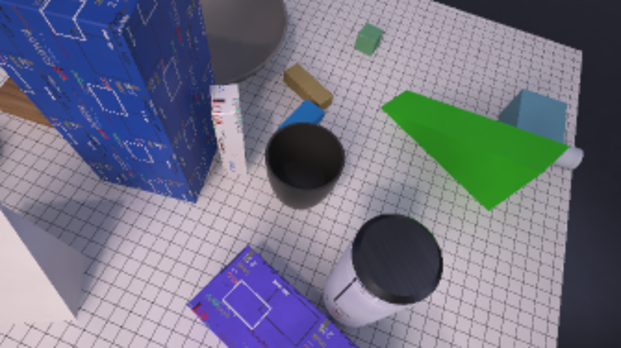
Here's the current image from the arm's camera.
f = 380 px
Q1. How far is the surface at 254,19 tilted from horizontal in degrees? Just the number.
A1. 33

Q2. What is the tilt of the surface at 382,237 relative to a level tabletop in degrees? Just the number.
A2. 0

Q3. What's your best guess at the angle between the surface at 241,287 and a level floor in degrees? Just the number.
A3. 0

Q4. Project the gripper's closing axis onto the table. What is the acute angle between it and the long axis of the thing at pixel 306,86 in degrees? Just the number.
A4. 46

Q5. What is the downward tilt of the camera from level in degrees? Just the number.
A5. 62

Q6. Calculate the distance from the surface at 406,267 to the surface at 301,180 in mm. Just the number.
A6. 182

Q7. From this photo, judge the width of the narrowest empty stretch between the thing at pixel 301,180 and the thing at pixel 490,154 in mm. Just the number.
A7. 100

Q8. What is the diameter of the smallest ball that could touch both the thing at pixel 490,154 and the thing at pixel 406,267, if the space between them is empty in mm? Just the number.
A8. 136

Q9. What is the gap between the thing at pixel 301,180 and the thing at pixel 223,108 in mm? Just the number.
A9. 19

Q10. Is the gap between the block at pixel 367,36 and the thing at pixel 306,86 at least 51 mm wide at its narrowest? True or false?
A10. True

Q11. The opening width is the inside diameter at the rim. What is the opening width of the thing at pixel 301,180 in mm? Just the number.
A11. 64

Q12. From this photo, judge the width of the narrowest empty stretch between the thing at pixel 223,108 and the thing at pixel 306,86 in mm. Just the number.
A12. 88

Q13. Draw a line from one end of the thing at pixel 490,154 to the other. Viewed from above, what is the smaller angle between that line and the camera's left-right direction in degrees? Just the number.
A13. 50

